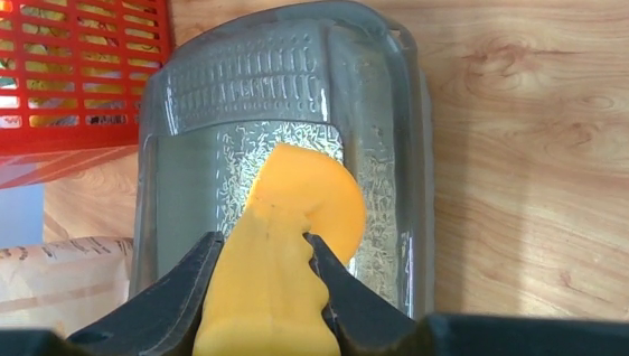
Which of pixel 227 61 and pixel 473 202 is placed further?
pixel 227 61

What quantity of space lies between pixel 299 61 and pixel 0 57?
0.825ft

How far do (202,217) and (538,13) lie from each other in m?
0.26

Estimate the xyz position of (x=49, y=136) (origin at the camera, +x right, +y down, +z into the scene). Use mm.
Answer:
(-223, -36, 382)

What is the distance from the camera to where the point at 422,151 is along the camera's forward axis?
0.844ft

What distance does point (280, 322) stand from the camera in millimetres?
77

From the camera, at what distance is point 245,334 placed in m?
0.07

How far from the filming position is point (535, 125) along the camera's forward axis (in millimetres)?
275

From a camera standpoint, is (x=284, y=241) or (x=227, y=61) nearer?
(x=284, y=241)

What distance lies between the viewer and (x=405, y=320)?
0.275 ft

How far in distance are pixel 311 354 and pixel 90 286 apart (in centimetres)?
41.0

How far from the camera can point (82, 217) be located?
27.15 inches

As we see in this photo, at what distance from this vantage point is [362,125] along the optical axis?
0.25 meters

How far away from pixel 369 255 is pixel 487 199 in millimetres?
88

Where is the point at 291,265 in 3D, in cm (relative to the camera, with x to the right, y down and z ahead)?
(-0.5, 2.0, 10.7)

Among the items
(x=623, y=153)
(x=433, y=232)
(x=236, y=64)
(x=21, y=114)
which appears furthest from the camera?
(x=21, y=114)

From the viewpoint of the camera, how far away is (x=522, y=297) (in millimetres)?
283

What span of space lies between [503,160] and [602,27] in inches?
3.15

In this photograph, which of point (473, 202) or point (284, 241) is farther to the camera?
point (473, 202)

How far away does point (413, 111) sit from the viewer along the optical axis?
25.4cm

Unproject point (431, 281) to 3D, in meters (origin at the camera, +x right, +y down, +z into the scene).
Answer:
(0.064, 0.058, 0.277)

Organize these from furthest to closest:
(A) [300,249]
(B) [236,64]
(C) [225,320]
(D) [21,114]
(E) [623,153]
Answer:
1. (D) [21,114]
2. (B) [236,64]
3. (E) [623,153]
4. (A) [300,249]
5. (C) [225,320]

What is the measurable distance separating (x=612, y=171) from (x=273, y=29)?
0.654 ft
